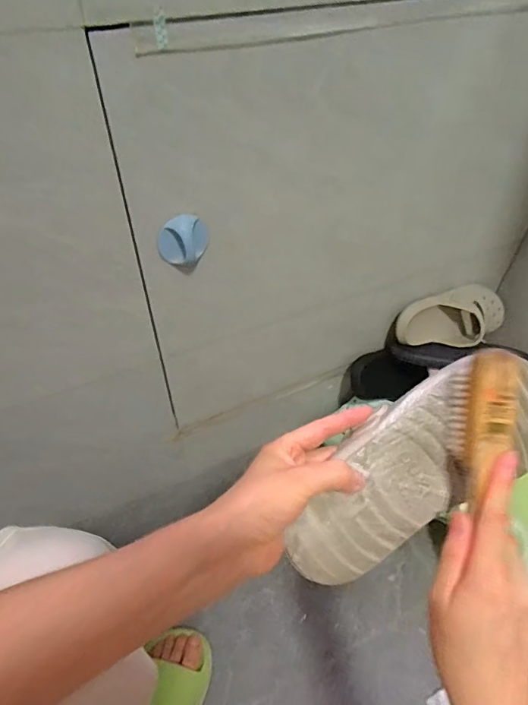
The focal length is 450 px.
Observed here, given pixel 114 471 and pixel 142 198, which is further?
pixel 114 471

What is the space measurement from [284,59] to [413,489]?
0.416 meters

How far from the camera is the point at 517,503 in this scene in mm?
941

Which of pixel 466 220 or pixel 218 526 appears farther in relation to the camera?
pixel 466 220

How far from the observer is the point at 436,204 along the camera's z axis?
0.716 meters

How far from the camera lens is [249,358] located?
743 mm

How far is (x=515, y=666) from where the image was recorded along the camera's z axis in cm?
27.8

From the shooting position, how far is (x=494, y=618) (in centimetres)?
27.9

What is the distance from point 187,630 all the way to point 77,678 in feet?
1.632

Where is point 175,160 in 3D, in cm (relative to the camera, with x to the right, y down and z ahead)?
(-9.1, -19.6, 46.6)

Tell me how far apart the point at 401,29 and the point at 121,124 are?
12.22 inches

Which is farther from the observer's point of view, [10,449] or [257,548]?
[10,449]

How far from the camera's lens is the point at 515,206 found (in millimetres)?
798

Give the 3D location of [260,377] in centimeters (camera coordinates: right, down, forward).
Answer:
(-0.6, 4.3, 78.8)

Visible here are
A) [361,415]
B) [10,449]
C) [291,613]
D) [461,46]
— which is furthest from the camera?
[291,613]

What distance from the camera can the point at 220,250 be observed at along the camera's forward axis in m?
0.575

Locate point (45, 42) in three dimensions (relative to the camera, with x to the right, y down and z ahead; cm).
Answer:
(-16.7, -23.7, 34.7)

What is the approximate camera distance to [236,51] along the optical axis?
420 mm

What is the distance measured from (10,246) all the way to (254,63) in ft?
0.976

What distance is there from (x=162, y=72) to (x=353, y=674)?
82.3 cm

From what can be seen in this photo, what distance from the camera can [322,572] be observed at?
13.31 inches

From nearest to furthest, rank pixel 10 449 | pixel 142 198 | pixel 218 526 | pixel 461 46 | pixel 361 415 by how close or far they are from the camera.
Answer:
pixel 218 526 → pixel 361 415 → pixel 142 198 → pixel 461 46 → pixel 10 449

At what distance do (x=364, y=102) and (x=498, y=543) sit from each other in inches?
18.34
